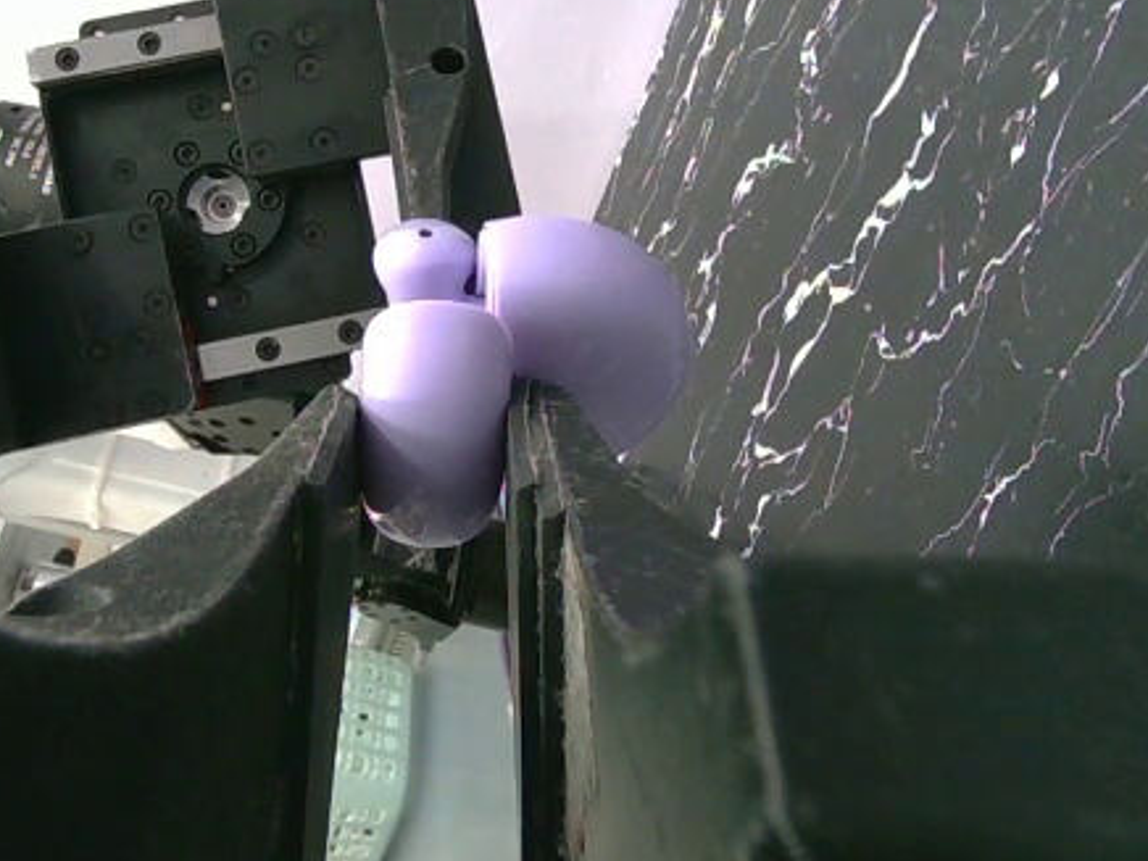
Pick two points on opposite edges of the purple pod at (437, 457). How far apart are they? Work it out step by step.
Actual size ~ 3.3 cm
Edge pixels: (437, 301), (437, 546)
Size in pixels = 546 - 301 = 245 px
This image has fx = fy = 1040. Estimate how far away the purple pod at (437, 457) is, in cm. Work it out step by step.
Distance from the camera = focal length * actual size / size in pixels = 1040 * 3.3 / 245 = 14.0 cm
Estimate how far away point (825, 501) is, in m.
0.372
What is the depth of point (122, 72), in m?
0.249
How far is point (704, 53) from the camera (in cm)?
64.6
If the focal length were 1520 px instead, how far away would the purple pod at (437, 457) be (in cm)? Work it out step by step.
Distance from the camera = focal length * actual size / size in pixels = 1520 * 3.3 / 245 = 20.5 cm
